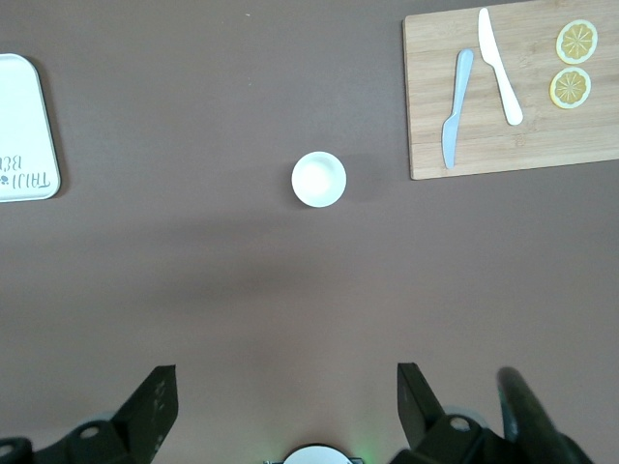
**Question:** Please report the distance between the lens and the spot at pixel x=595, y=324. Answer in centimeters.
**Answer:** Around 64.4 centimeters.

**Question:** How far from the board seen at x=530, y=135 is the grey knife seen at x=456, y=107? Answer in centimeters.
**Answer:** Around 12.5 centimeters.

**Question:** Need depth of the spot at pixel x=599, y=33 from the camera. Answer in centimeters.
**Answer:** Around 54.7 centimeters.

**Question:** Tell me how far into the scene the spot at pixel x=446, y=262 sits, measured from the camera. Answer in centimeters.
**Answer:** Around 62.6 centimeters.

**Question:** Taking depth into account, what's the distance between the spot at pixel x=446, y=262 and the spot at pixel x=52, y=435? Answer in centimeters.
**Answer:** Around 79.1 centimeters.

